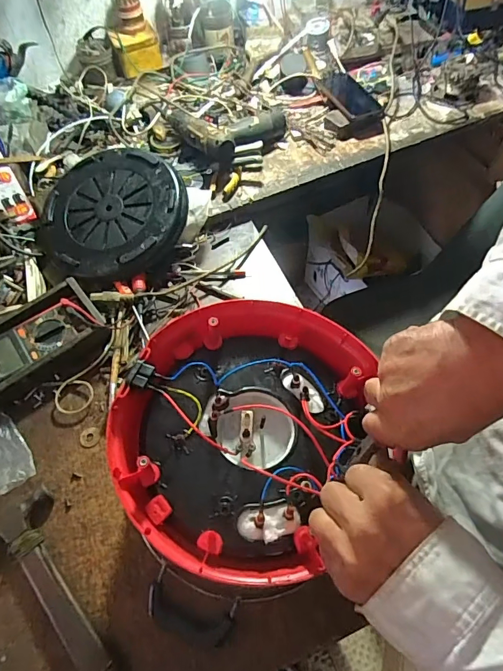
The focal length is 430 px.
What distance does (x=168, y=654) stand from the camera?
44.5 centimetres

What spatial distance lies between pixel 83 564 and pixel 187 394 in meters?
0.260

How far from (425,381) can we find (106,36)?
1047mm

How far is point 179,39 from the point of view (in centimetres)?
98.1

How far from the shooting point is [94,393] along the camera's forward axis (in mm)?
615

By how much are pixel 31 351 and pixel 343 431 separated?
45.6cm

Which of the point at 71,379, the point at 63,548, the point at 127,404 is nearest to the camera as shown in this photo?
the point at 127,404

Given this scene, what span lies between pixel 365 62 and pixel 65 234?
0.773 m

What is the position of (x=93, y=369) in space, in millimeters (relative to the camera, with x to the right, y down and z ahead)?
(-233, 50, 628)

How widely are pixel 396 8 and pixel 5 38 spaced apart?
2.928 feet

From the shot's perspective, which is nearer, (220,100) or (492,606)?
(492,606)

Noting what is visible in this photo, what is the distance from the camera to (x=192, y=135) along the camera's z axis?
77.4 cm

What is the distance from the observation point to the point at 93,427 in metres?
0.587

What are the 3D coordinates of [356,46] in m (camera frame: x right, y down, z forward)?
(0.234, -0.646, 0.954)

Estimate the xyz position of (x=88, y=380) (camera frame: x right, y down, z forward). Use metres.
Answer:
(-0.238, 0.066, 0.624)

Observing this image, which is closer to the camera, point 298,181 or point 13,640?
point 13,640

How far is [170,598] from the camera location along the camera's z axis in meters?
0.458

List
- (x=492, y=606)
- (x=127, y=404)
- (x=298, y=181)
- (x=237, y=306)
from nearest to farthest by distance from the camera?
(x=492, y=606)
(x=127, y=404)
(x=237, y=306)
(x=298, y=181)

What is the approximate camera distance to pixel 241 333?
0.472 meters

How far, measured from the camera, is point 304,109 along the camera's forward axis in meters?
0.907

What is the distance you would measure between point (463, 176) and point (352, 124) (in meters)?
0.722

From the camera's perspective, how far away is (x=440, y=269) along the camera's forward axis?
3.400ft

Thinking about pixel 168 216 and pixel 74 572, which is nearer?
pixel 74 572
